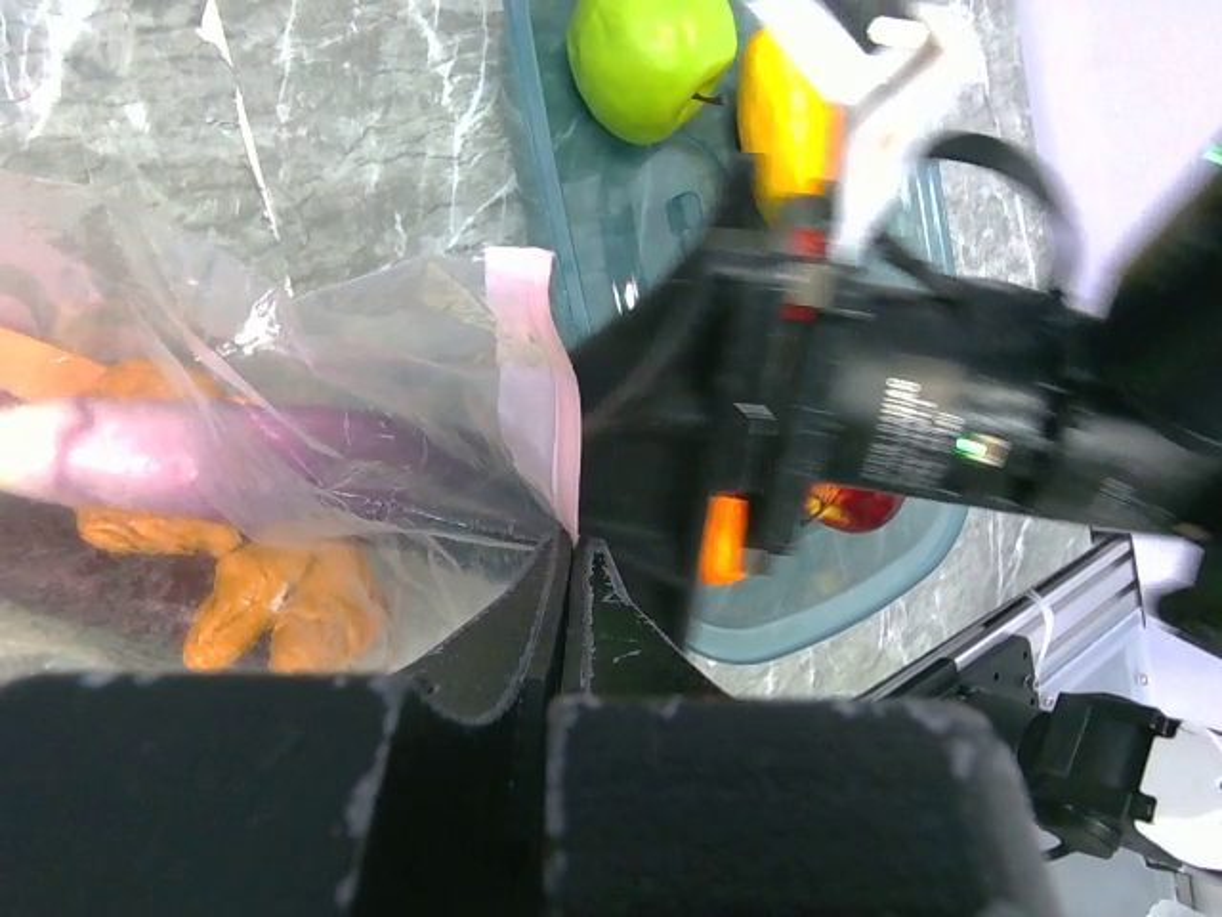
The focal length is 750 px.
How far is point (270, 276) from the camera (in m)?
0.310
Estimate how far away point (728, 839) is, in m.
0.029
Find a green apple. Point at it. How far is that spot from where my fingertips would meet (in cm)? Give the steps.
Where the fingertips would meet: pixel (578, 552), depth ~ 14.9 cm
Green apple: pixel (646, 58), depth ~ 32.7 cm
Forward = object depth - fingertip depth = 32.7 - 14.9 = 17.8 cm
Right of the fingertips ~ 2.3 cm
Down from the fingertips ~ -19.6 cm
Distance = sqrt(forward**2 + right**2 + down**2) = sqrt(17.8**2 + 2.3**2 + (-19.6)**2) = 26.6 cm
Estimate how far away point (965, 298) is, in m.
0.184
